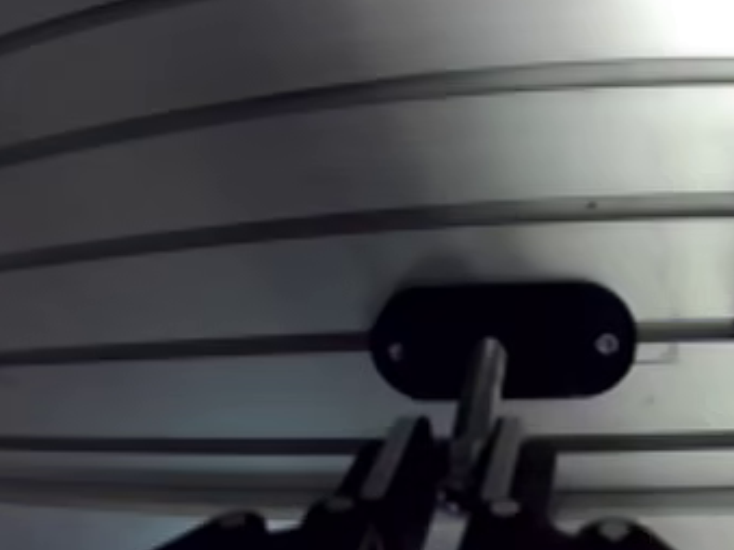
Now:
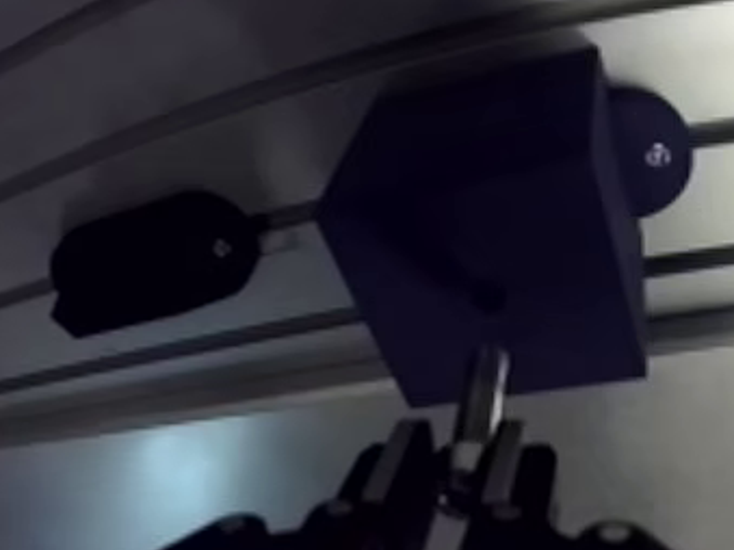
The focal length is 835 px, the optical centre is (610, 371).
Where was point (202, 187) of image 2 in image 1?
[599, 282]
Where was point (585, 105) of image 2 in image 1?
out of view
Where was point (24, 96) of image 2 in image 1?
[431, 133]
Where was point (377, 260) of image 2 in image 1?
out of view
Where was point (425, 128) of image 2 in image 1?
out of view
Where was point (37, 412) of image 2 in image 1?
[238, 486]
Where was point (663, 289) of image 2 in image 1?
out of view
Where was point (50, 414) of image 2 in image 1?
[257, 491]
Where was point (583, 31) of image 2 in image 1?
out of view
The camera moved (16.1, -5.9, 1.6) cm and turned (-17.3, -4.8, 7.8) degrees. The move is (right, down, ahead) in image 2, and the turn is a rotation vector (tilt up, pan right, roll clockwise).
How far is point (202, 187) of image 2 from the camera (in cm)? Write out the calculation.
Match in image 1: (599, 282)
Lens distortion: too large to triangulate
Depth by eye ≈ 27.5 cm
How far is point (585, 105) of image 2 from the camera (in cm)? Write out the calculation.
Match in image 1: out of view, so can't triangulate
Depth by eye ≈ 21.1 cm
